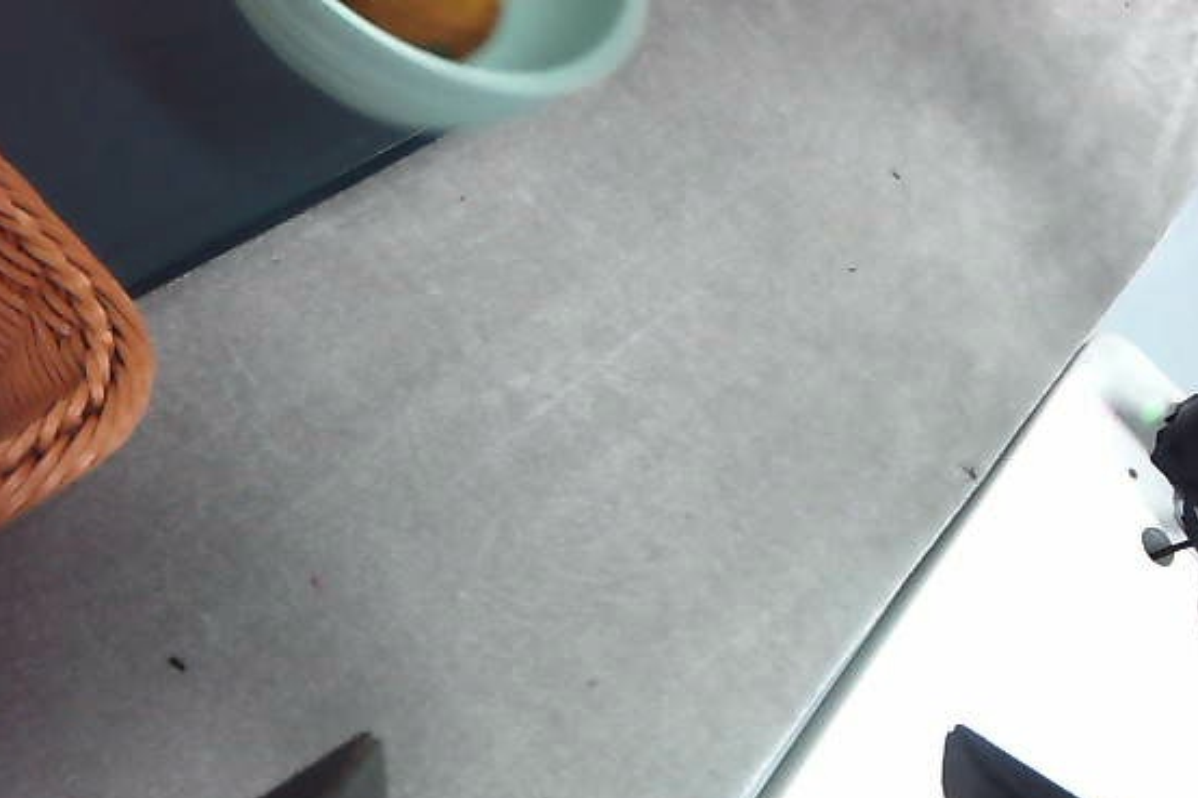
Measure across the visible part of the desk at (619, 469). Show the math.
Real size ~ 25.2 cm
Edges: (287, 225), (855, 642)
Size in pixels = sqrt((855 - 287)**2 + (642 - 225)**2) = 705 px
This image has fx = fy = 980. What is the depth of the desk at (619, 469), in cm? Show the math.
Distance from the camera = focal length * real size / size in pixels = 980 * 25.2 / 705 = 35.0 cm
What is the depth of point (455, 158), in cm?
37.8
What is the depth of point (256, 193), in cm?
33.3
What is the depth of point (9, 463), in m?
0.22
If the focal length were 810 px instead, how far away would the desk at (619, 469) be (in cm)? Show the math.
Distance from the camera = focal length * real size / size in pixels = 810 * 25.2 / 705 = 29.0 cm
